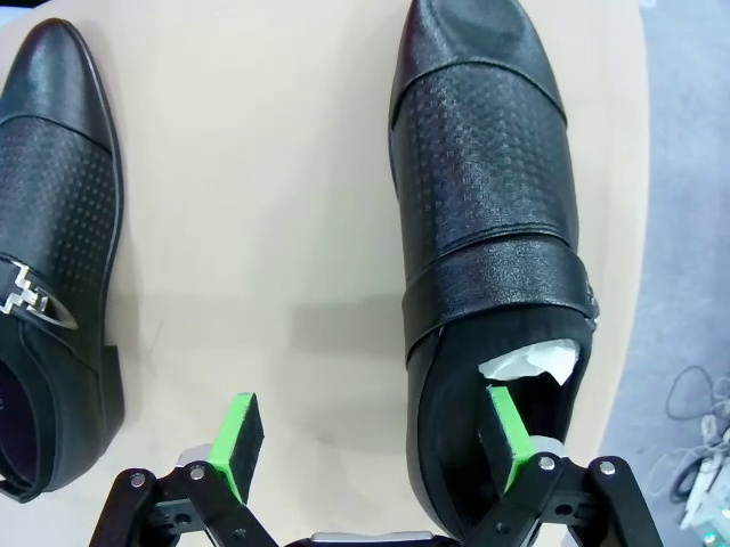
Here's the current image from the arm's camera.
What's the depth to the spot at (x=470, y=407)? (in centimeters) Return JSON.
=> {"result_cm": 13.3}
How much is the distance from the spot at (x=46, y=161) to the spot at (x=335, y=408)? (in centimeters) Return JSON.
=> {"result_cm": 20.7}
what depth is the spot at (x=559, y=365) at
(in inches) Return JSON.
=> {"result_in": 5.1}
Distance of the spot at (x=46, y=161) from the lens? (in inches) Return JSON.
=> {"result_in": 6.0}
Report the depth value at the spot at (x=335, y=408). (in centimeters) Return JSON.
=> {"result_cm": 23.2}
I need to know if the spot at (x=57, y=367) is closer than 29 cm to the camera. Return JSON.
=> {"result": true}
